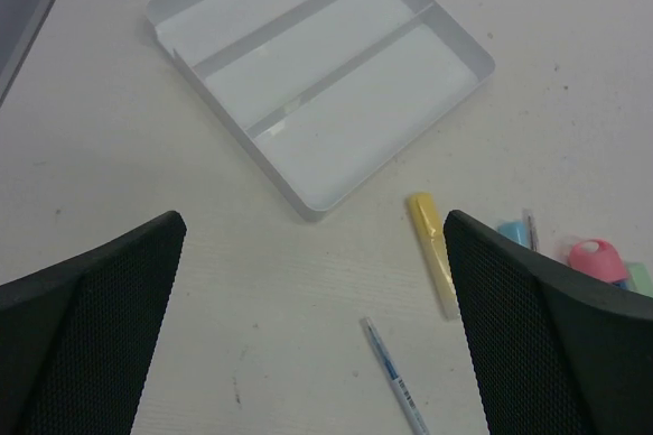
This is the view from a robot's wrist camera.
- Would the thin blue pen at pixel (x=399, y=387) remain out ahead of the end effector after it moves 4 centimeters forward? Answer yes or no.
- No.
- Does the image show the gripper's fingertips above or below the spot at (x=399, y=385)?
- Above.
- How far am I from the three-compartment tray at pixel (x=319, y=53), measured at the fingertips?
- Approx. 34.7 centimeters.
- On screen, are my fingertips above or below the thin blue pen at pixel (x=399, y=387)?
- Above.
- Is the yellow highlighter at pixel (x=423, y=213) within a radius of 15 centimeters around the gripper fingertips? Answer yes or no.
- No.
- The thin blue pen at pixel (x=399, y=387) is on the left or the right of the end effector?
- Right.
